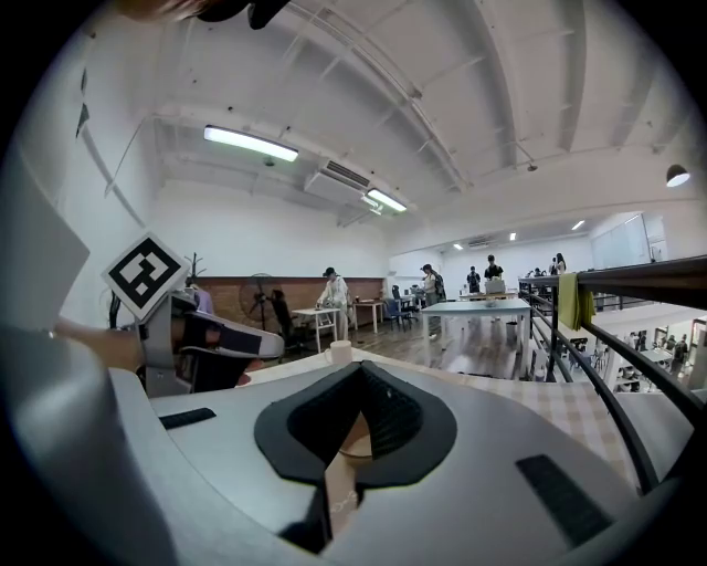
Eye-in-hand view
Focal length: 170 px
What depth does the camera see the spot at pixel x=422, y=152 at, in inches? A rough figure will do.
~97 inches
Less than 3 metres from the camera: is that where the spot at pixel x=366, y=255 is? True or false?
False
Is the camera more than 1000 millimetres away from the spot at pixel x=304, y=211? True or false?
True
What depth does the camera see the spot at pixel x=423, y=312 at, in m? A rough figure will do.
~1.93 metres
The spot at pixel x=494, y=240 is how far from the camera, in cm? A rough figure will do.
~502 centimetres
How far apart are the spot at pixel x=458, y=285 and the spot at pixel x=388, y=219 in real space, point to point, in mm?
~3663 millimetres
